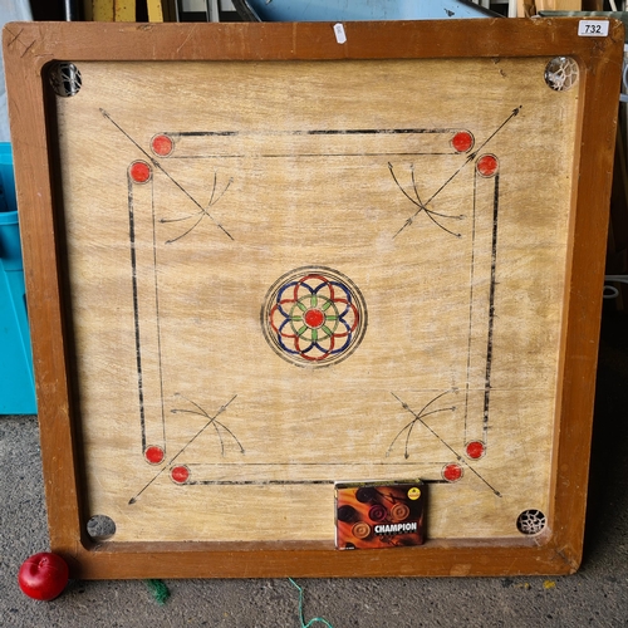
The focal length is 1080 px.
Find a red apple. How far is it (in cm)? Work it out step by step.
Location: (43, 575)
Endpoints: (20, 588), (67, 564)
Size in the image = √((67 − 20)² + (588 − 564)²) = 53 px
Real size ≈ 7.8 cm
Depth = focal length × real size ÷ size in the image = 1080 × 7.8 ÷ 53 = 158.9 cm
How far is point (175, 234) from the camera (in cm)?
157.2
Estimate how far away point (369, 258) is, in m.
1.581
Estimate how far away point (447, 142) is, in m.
1.546
